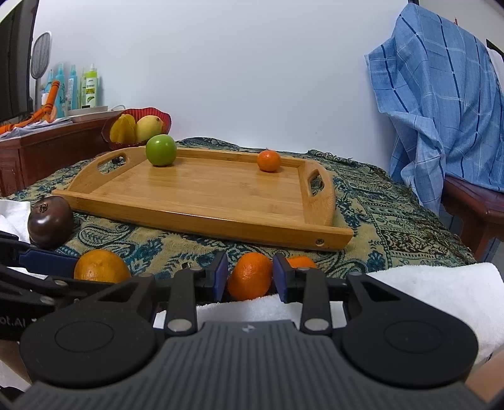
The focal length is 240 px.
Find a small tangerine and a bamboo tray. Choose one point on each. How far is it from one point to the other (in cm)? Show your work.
Small tangerine: at (268, 160), depth ≈ 39.2 cm
Bamboo tray: at (205, 202), depth ≈ 28.7 cm
Offset across the image ≈ 11.2 cm
Depth offset = 39.2 − 28.7 = 10.5 cm
Straight-line distance = √(offset across the image² + depth offset²) = √(11.2² + 10.5²) = 15.4 cm
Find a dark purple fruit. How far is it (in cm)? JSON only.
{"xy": [49, 221], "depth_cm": 18.4}
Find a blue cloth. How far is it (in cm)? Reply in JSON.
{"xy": [441, 110], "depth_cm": 50.3}
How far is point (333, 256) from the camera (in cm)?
21.8
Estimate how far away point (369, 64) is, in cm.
59.7
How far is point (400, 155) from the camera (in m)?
0.668
